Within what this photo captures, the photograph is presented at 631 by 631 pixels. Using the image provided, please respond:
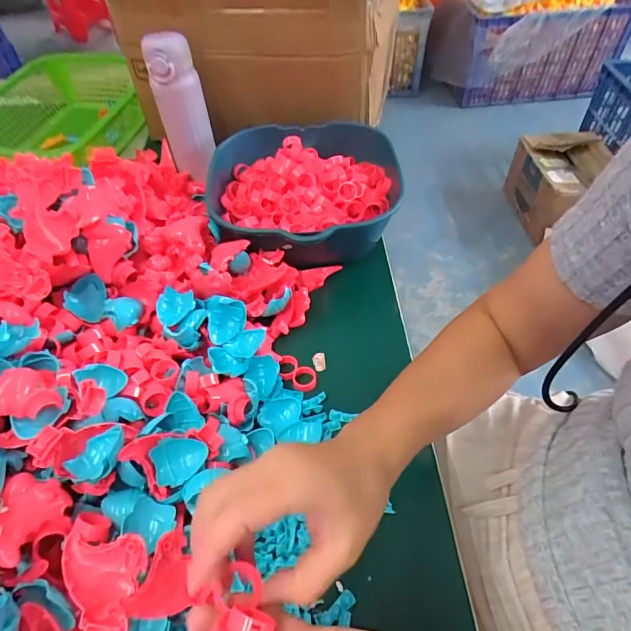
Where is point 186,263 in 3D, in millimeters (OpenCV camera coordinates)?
(-146, -59, 494)

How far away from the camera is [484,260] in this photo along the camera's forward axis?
1.531 m

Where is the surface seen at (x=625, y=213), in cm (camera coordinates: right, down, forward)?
(19.0, -6.3, 26.7)

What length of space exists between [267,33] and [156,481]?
2.002ft

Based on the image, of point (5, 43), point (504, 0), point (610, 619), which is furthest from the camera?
point (504, 0)

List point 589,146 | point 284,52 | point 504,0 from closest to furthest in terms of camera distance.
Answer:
point 284,52 → point 589,146 → point 504,0

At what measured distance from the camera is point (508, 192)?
5.698 feet

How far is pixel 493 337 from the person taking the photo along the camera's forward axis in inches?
14.73

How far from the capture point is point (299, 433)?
0.426m

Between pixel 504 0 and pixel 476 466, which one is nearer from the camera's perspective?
pixel 476 466

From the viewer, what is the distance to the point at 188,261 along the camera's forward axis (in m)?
0.495

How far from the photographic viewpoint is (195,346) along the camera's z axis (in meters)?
0.463

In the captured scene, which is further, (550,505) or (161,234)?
(161,234)

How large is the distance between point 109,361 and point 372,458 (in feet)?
0.920

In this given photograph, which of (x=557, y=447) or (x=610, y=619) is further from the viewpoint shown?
(x=557, y=447)

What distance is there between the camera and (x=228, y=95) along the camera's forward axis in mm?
770

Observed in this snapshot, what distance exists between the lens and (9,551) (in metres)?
0.294

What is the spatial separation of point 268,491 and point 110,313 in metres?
0.313

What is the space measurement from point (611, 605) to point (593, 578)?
1.7 cm

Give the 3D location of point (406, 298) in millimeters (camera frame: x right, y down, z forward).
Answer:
(310, -59, 1484)

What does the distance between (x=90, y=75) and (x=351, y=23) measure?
25.91 inches

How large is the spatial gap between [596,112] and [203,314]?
209.1 centimetres

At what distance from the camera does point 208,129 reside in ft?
2.171
